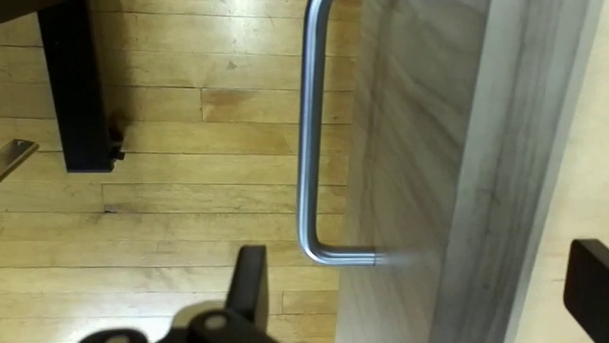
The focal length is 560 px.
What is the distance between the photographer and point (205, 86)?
99.5 cm

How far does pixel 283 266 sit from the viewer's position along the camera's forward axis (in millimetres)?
1139

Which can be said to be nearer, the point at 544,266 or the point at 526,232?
the point at 526,232

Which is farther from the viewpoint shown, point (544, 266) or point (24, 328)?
point (24, 328)

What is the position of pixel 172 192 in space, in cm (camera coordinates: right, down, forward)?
(-25.0, 4.1, 106.4)

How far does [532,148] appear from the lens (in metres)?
0.12

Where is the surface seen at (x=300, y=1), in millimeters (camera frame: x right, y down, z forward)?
(-6, -279, 949)

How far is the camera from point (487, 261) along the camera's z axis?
0.436 ft

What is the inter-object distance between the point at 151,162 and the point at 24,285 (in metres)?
0.38

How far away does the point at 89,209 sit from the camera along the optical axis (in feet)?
3.49

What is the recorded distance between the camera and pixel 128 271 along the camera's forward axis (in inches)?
44.21

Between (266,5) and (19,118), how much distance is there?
475 millimetres

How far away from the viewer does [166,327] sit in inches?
46.65

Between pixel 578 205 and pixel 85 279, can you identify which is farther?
pixel 85 279

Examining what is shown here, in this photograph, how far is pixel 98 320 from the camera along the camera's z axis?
1164mm

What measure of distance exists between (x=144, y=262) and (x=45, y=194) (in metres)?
0.22

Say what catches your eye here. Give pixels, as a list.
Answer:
- silver drawer handle (309, 115)

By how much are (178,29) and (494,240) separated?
90.5 centimetres
